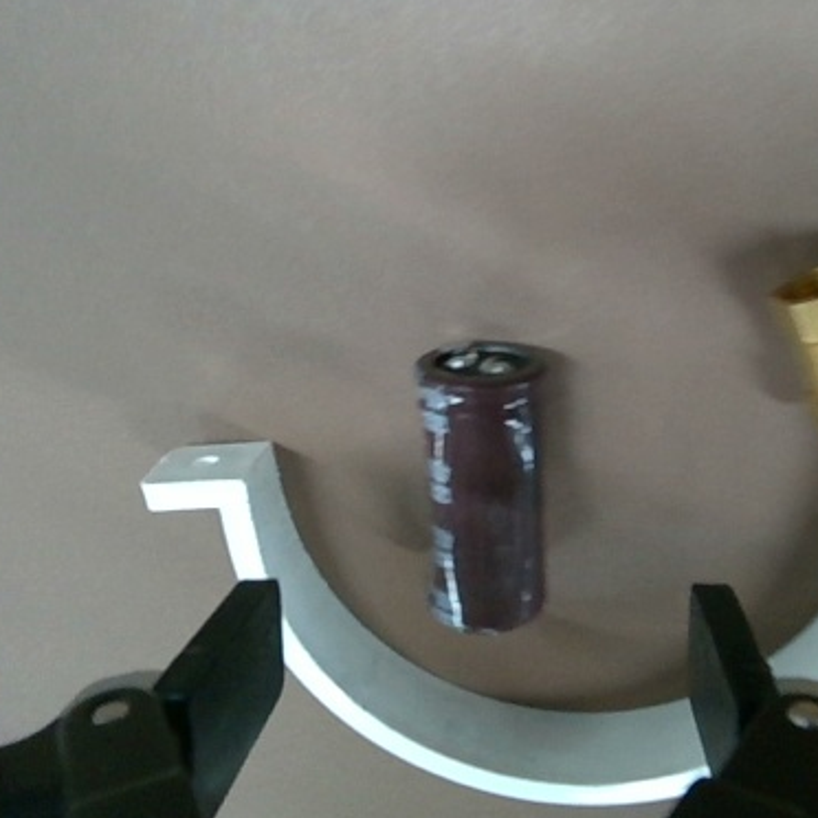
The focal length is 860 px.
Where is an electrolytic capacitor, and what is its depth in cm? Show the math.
Pixel: (480, 484)
Edges: (481, 341), (481, 632)
Size in the image = 632 - 341 = 291 px
True size ~ 6.6 cm
Depth = focal length * true size / size in the image = 860 * 6.6 / 291 = 19.5 cm
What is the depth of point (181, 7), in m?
0.19
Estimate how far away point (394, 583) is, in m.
0.23
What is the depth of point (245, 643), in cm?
13.7
